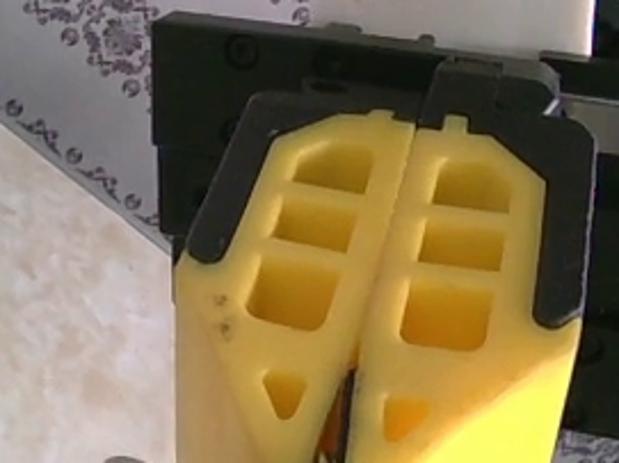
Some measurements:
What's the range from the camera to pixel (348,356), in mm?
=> 105mm or so.
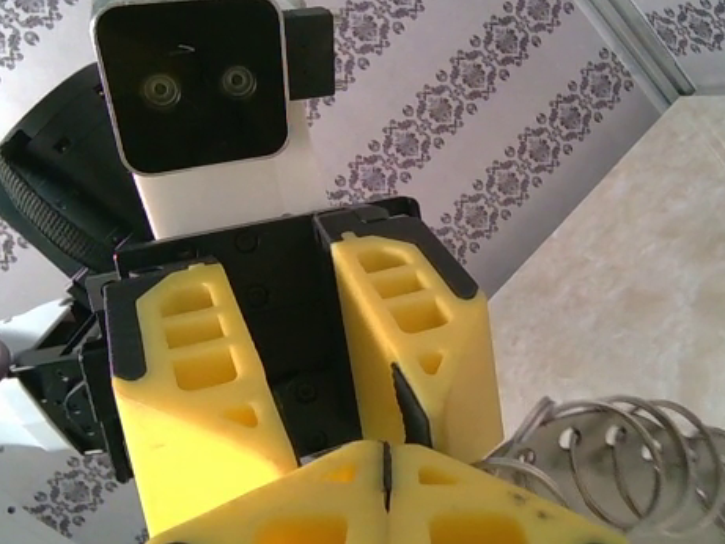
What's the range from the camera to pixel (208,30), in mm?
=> 145mm or so.
